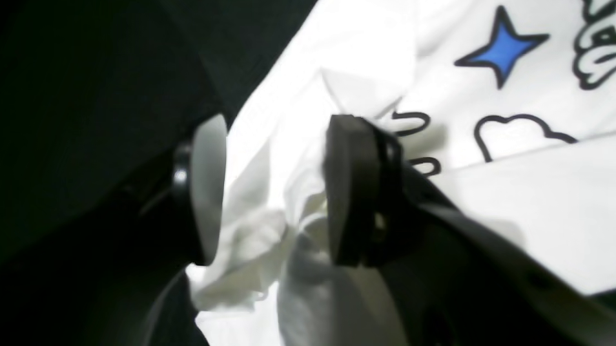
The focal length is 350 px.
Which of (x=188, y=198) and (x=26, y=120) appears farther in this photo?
(x=26, y=120)

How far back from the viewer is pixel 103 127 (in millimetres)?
290

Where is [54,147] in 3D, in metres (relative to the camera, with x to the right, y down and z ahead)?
(-0.243, -0.024, 0.319)

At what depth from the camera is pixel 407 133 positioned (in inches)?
6.60

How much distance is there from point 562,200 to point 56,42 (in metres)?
0.420

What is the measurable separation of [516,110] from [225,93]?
17.3 centimetres

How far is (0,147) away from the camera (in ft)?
1.183

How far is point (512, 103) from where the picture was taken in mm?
157

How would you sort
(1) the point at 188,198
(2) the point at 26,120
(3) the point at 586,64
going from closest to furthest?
(1) the point at 188,198
(3) the point at 586,64
(2) the point at 26,120

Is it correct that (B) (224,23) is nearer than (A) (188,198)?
No

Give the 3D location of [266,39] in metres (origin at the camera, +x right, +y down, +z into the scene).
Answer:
(-0.027, -0.087, 0.226)

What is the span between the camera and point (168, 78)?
10.37 inches

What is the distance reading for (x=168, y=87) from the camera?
26.3cm

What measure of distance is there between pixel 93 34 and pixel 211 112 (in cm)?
16.2

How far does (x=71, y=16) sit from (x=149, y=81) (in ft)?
0.446

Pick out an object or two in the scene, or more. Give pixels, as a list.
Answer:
- blue star (503, 48)

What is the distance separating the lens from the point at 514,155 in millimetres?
162

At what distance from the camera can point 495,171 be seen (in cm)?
16.6
